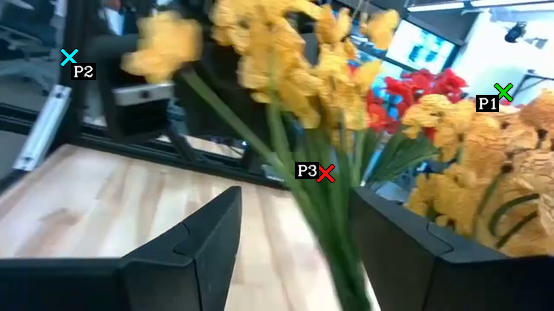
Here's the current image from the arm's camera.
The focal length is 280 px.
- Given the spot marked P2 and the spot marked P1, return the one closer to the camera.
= spot marked P2
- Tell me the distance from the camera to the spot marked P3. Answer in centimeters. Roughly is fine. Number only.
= 13
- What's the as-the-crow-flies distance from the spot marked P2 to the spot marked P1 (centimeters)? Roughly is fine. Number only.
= 469
